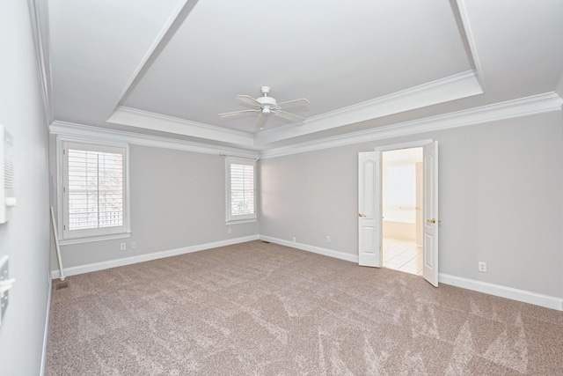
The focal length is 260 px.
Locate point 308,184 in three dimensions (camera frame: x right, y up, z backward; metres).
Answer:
(0.63, 0.08, -5.96)

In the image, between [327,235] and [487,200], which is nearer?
[487,200]

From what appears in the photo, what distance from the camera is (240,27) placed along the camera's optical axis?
2236mm

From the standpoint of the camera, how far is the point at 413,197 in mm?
7672

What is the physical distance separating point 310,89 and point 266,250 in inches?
149

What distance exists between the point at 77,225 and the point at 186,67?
3408 millimetres

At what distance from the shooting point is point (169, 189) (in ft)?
17.9

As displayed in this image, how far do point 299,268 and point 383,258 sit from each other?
201cm

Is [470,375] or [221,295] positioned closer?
[470,375]

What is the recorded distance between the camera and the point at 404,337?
8.26 ft

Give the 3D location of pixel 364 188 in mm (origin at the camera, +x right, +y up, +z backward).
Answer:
(1578, -17, -4844)

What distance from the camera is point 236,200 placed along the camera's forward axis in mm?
6695

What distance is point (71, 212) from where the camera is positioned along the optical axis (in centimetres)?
424

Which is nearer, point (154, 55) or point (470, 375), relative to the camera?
point (470, 375)

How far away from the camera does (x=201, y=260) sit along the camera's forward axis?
5.16 m

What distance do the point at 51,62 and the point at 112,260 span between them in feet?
11.7

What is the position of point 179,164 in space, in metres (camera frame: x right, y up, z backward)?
(-2.24, 0.52, -5.62)

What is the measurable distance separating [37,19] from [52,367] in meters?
2.60

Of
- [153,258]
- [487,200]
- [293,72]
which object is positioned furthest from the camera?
[153,258]

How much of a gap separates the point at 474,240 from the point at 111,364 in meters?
4.58

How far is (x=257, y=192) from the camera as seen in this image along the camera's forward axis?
284 inches

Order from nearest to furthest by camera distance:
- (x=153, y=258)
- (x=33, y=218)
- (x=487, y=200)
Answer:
(x=33, y=218) → (x=487, y=200) → (x=153, y=258)

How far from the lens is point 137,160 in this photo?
5.02 meters
